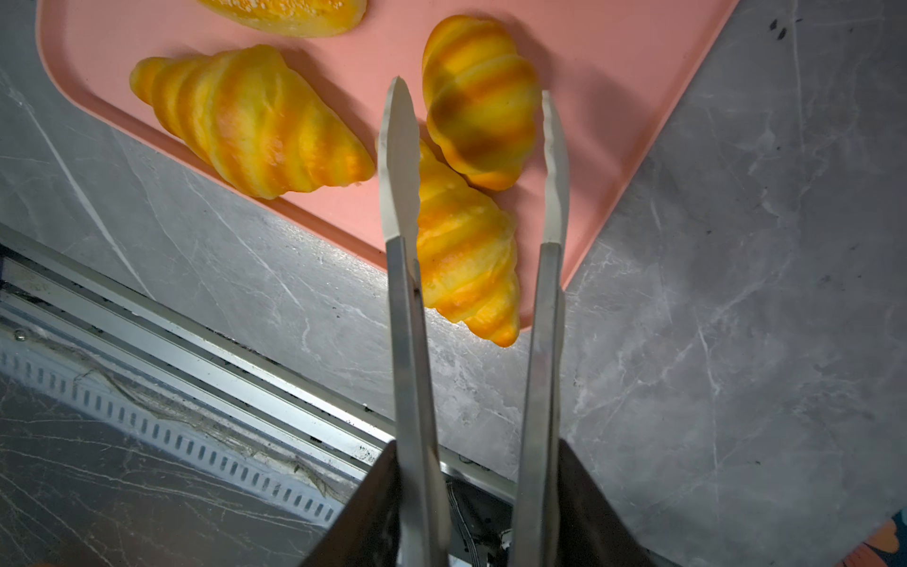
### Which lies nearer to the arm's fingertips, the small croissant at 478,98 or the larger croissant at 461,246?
the larger croissant

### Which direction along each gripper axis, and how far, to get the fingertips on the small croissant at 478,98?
right by 0.4 cm, up by 8.9 cm, forward by 12.6 cm

